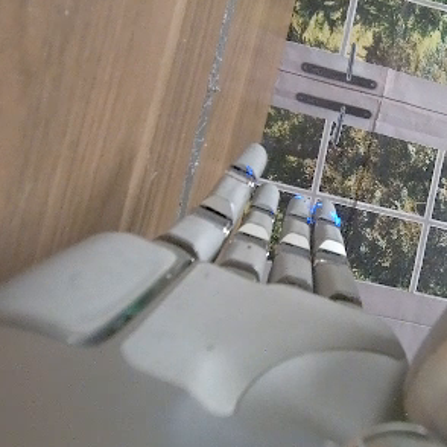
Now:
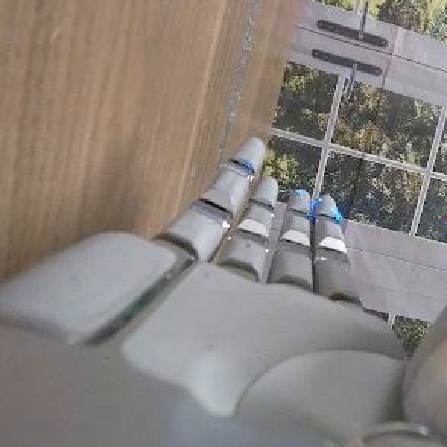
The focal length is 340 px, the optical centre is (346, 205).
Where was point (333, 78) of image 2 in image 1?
[320, 122]
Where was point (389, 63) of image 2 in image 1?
[380, 105]
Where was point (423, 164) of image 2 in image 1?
[420, 212]
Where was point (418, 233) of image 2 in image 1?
[419, 289]
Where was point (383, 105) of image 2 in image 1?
[375, 149]
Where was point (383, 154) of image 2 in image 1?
[377, 202]
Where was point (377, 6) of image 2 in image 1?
[365, 48]
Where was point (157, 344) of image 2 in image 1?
on the gripper
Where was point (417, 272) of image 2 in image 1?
[420, 334]
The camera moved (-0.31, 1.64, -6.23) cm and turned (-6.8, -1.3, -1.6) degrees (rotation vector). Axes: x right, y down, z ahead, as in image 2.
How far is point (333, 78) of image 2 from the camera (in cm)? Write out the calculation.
Same point in image 1: (320, 122)
Lens distortion: small, but non-square pixels can throw off triangulation
Depth ≈ 59.9 cm
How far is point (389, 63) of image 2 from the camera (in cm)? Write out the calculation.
Same point in image 1: (380, 105)
Lens distortion: small, but non-square pixels can throw off triangulation
Depth ≈ 60.0 cm
